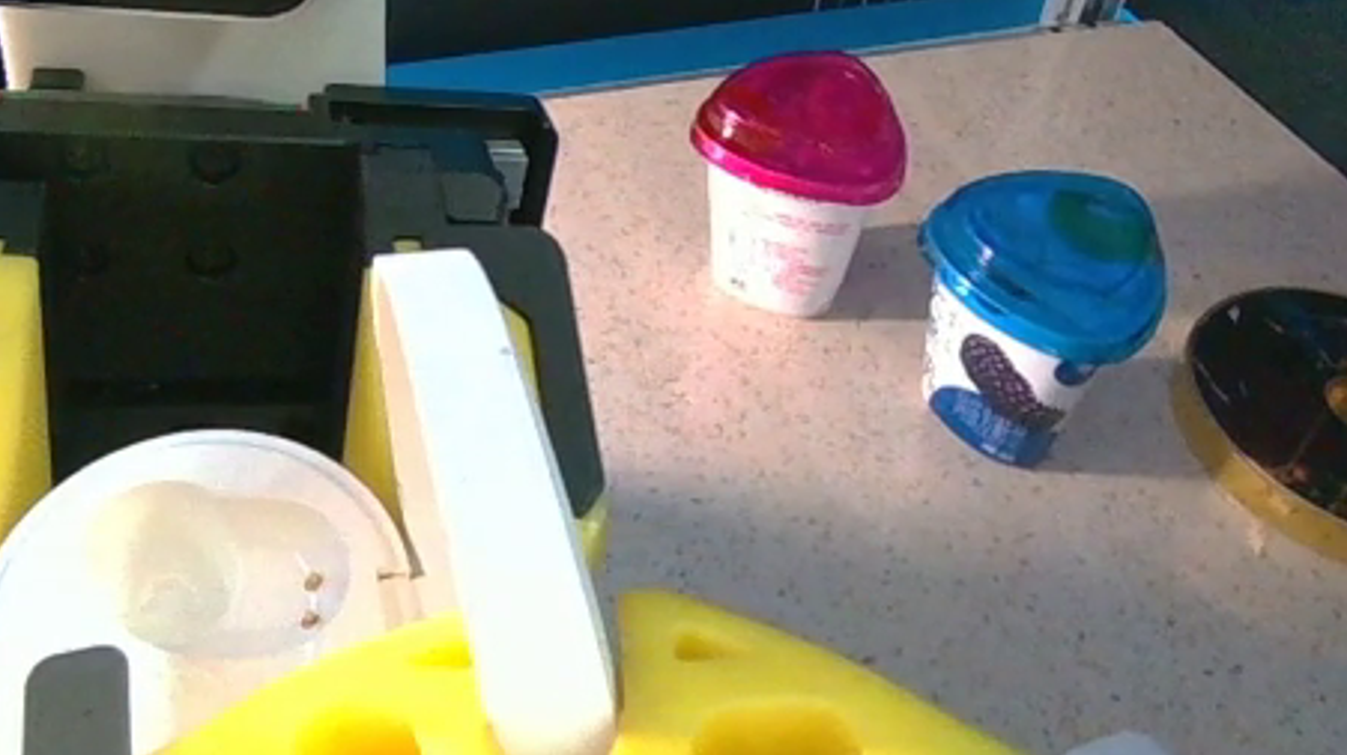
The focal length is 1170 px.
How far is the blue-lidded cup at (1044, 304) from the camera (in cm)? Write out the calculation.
Physical span ≈ 12.4 cm
Opposite edges: (1042, 171), (1047, 454)
Span in the image = sqrt((1047 - 1042)^2 + (454 - 171)^2) = 283 px
Depth = focal length * physical span / span in the image = 1170 * 12.4 / 283 = 51.3 cm
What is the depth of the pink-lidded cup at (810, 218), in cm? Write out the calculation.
Physical span ≈ 12.6 cm
Opposite edges: (785, 55), (825, 308)
Span in the image = sqrt((825 - 785)^2 + (308 - 55)^2) = 256 px
Depth = focal length * physical span / span in the image = 1170 * 12.6 / 256 = 57.6 cm
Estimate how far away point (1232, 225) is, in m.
0.648
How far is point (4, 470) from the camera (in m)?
0.113
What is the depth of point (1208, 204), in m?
0.662
